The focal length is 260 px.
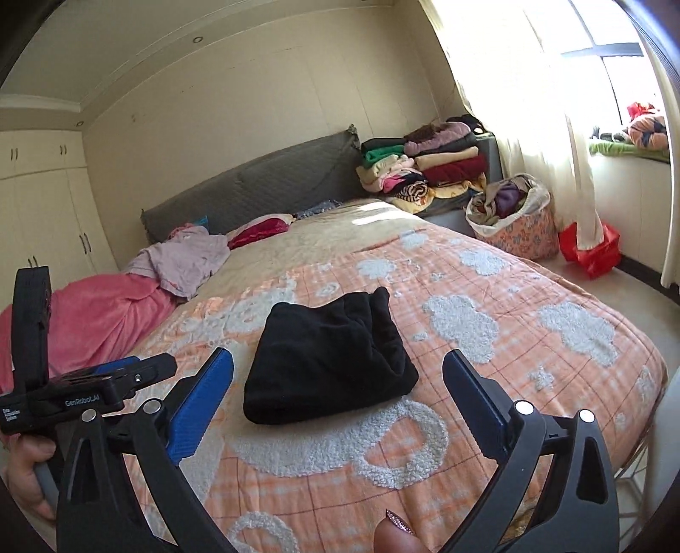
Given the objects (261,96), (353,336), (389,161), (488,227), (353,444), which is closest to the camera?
(353,444)

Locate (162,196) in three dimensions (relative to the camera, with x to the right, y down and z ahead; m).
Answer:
(-1.750, -0.818, 2.074)

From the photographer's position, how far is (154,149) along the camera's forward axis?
6.217ft

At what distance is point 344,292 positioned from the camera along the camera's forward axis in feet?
1.926

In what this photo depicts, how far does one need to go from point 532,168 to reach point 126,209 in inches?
141.12

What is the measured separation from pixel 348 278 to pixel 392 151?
4.741ft

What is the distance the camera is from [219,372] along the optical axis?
9.4 centimetres

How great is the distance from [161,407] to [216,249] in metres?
1.702

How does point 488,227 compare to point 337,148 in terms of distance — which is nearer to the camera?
point 488,227

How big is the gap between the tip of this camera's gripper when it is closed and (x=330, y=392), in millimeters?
157

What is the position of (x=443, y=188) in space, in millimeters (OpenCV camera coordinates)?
(715, -613, 1598)

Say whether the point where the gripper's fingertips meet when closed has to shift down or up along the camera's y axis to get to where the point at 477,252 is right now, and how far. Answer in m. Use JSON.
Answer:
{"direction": "up", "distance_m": 0.101}

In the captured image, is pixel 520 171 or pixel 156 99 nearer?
pixel 520 171

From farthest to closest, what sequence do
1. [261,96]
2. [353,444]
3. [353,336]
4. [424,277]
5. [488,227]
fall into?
[261,96] → [488,227] → [424,277] → [353,336] → [353,444]

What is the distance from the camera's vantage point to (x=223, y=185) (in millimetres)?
2018

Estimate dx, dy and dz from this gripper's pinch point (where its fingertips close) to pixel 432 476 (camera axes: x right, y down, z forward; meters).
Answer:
(0.086, 0.146, 0.049)

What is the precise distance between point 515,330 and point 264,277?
2.542ft

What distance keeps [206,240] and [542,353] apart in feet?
5.979

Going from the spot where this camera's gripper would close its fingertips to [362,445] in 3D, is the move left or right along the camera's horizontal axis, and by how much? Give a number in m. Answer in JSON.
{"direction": "right", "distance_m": 0.024}

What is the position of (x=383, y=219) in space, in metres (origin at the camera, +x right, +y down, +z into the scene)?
(0.198, -0.261, 1.119)

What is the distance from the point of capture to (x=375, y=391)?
0.847 feet

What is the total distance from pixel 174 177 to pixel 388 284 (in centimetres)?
247.2

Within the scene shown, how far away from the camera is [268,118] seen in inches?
79.48

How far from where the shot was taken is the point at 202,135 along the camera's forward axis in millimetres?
1957

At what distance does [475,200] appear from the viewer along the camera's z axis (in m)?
1.463

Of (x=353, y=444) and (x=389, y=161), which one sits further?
(x=389, y=161)

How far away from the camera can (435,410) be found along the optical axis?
0.242 metres
